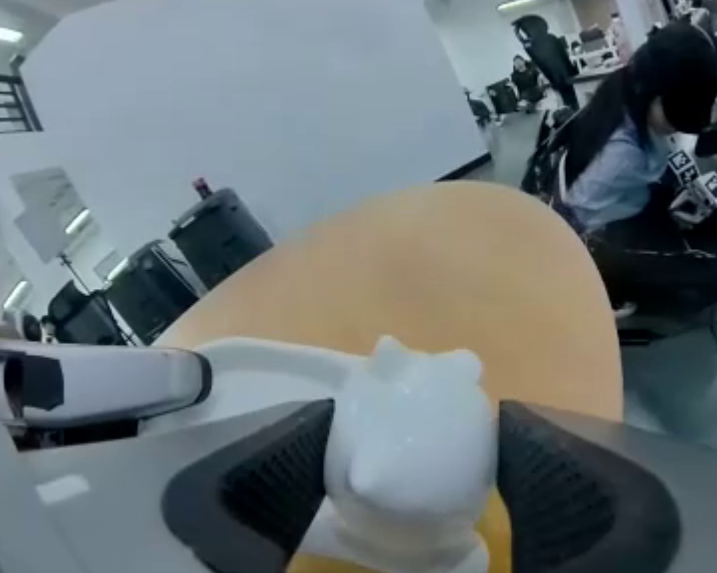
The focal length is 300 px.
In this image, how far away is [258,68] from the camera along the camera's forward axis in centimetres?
192.8

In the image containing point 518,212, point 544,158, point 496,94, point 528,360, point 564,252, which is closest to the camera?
point 528,360

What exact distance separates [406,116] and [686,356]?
2332 mm

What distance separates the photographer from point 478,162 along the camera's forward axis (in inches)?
93.03

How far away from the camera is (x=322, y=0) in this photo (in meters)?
1.763

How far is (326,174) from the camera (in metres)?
2.293

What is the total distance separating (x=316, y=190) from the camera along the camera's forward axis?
233.3 cm

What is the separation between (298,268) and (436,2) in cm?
418.7

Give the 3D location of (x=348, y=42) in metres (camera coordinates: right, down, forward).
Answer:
(-0.152, -1.832, 1.911)

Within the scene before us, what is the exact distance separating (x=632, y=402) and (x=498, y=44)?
432.2 cm

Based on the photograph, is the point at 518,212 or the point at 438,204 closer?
the point at 518,212

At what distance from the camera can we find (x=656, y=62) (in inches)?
11.67

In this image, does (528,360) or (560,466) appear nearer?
(560,466)

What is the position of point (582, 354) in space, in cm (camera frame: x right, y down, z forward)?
(12.9, 4.3, 14.6)

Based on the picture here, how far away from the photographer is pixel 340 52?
193.6cm

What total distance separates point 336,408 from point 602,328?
0.538ft

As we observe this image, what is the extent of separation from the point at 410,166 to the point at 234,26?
69.48 inches

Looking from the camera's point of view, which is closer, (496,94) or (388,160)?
(388,160)

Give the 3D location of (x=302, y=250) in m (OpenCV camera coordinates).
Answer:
(-0.122, -0.077, 0.659)

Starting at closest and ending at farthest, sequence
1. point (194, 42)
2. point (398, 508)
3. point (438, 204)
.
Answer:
point (398, 508)
point (438, 204)
point (194, 42)

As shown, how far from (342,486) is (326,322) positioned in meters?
0.271

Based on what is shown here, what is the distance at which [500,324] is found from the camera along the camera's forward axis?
0.202m

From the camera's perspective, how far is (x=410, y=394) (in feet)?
0.292
